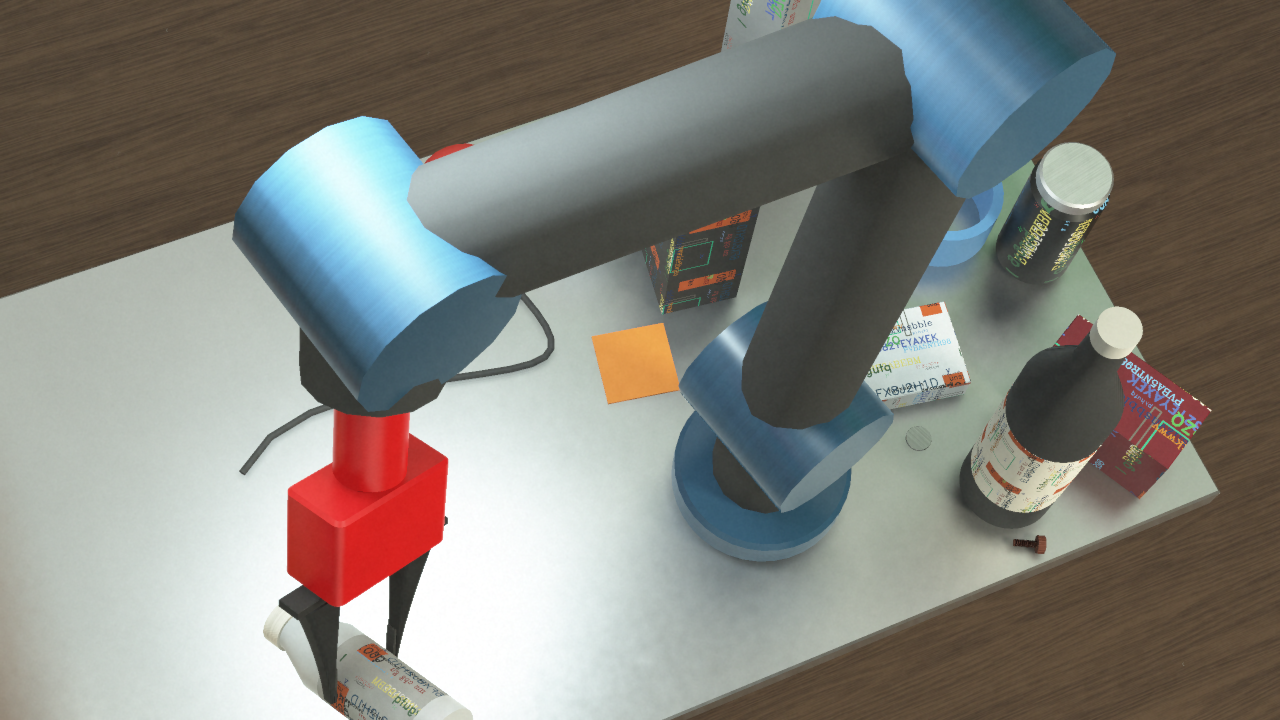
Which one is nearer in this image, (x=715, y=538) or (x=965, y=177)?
(x=965, y=177)

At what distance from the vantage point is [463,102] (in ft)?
7.566

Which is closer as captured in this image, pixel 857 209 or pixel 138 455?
pixel 857 209

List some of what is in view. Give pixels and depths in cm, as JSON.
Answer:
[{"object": "coin", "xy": [918, 438], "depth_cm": 150.9}, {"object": "box", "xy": [919, 359], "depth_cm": 150.8}]

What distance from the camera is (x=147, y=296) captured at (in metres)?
1.515

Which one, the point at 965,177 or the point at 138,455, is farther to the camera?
the point at 138,455

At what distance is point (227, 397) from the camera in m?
1.486

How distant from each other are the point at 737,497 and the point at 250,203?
0.571 meters

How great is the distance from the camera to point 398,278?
93.1cm

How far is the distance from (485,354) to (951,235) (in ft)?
1.275

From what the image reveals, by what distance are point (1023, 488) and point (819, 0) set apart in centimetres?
39.5

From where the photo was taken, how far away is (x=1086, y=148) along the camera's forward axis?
1.466m

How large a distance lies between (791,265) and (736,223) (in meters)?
0.266

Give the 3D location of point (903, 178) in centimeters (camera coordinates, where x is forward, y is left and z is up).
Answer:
(100.6, -14.0, 9.7)

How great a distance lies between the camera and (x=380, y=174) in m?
0.957

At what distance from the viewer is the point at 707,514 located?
56.57 inches

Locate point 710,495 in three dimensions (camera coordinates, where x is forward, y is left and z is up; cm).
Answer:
(144.3, -5.4, -10.3)

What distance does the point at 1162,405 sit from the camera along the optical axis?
1457 millimetres
